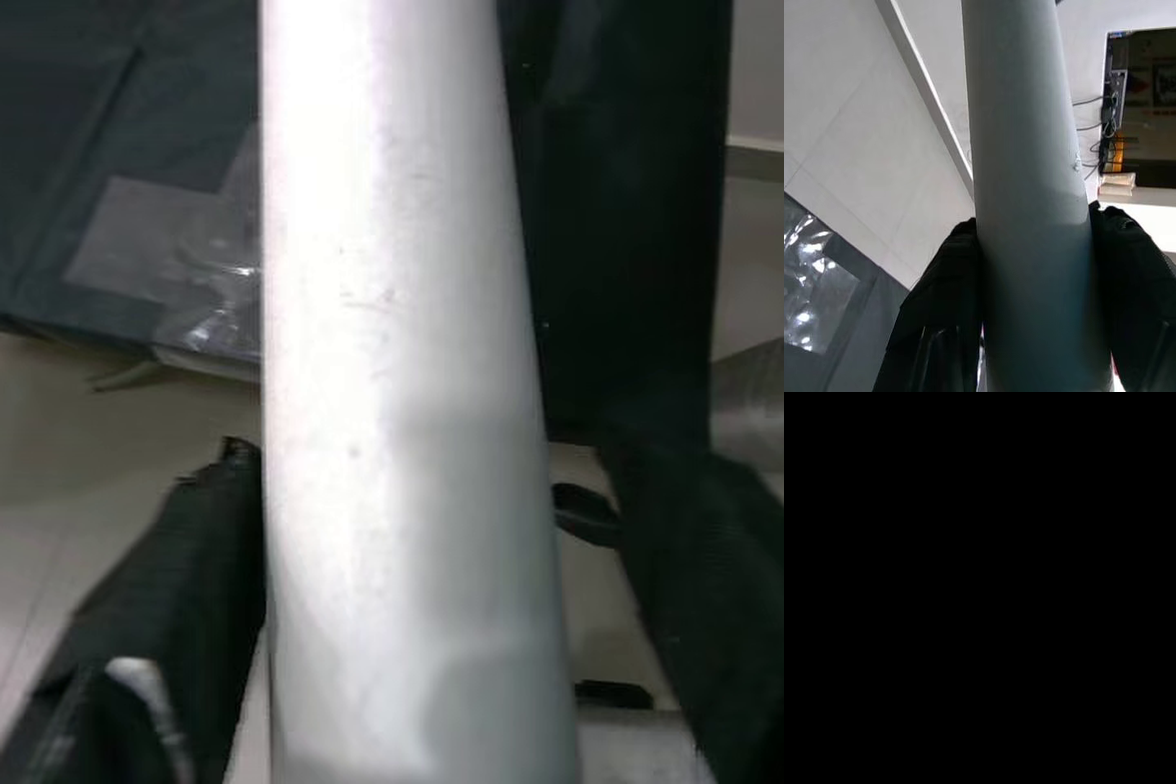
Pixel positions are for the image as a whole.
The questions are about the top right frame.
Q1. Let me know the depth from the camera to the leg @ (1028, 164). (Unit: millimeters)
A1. 80 mm

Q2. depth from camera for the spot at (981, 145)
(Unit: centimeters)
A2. 9 cm

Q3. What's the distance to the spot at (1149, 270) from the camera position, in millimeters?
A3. 63 mm

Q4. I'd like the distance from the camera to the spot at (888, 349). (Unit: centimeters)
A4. 6 cm

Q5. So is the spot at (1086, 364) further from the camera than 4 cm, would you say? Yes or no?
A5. yes

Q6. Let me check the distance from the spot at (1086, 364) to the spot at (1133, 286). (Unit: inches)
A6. 1 in

